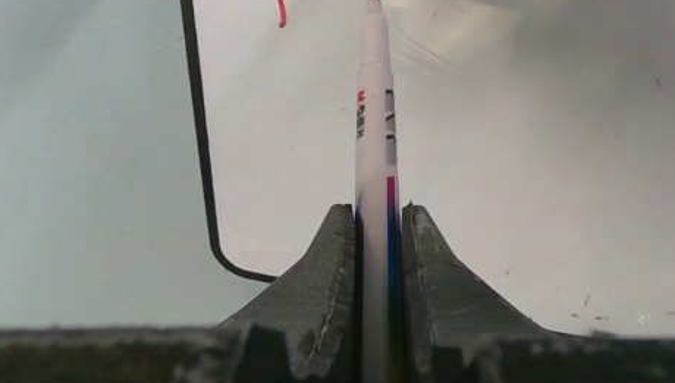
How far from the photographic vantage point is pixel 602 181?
0.268 meters

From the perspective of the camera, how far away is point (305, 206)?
32.0 centimetres

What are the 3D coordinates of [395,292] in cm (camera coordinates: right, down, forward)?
(1.1, 1.8, 11.4)

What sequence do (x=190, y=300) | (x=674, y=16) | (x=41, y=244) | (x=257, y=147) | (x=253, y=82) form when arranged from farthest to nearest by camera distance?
(x=41, y=244) → (x=190, y=300) → (x=257, y=147) → (x=253, y=82) → (x=674, y=16)

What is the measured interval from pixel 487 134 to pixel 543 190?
0.038 meters

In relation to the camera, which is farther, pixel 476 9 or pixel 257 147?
pixel 257 147

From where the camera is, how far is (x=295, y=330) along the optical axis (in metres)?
0.081

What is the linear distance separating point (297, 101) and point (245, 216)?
0.078 metres

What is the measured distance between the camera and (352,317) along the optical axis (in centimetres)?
10.6

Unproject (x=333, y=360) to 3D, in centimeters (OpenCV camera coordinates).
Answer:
(0.0, 1.9, 7.5)

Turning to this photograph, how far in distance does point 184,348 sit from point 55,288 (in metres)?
0.403

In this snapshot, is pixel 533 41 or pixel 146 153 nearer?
pixel 533 41

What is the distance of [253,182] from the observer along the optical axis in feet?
1.050

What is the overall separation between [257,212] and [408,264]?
0.736 ft

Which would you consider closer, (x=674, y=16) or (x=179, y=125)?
(x=674, y=16)

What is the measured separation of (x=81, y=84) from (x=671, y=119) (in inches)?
14.36

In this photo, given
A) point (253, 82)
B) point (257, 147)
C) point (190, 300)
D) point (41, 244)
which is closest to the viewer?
point (253, 82)

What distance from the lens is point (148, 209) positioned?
0.404m

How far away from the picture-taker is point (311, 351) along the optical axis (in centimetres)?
7.1

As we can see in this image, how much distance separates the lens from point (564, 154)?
266mm

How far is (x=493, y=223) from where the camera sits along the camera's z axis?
29.6 cm

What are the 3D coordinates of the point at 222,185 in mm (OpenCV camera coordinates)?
(-58, -3, 326)

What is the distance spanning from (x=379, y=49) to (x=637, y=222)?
170 mm
